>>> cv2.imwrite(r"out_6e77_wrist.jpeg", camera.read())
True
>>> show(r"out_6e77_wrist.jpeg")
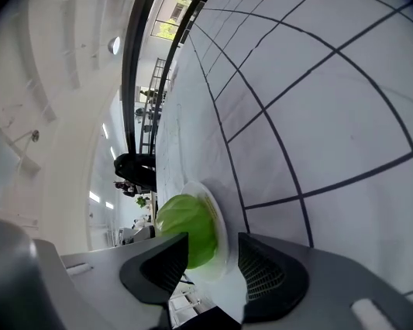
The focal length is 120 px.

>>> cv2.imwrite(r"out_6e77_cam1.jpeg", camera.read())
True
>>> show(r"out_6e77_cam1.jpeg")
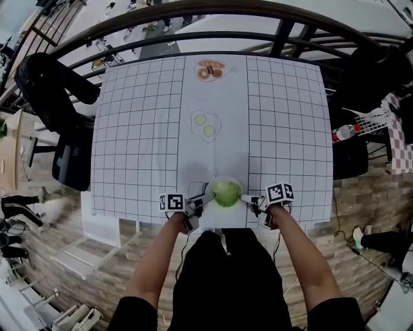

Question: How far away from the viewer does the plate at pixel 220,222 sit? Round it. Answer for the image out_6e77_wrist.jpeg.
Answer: 0.12m.

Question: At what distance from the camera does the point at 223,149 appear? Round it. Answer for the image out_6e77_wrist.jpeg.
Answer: 0.13m.

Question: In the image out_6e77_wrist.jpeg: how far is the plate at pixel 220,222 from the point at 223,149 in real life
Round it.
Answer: 0.08m.

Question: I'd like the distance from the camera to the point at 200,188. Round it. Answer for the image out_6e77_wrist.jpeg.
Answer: 0.15m.

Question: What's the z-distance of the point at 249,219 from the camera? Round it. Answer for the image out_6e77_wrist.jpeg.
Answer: 0.09m.

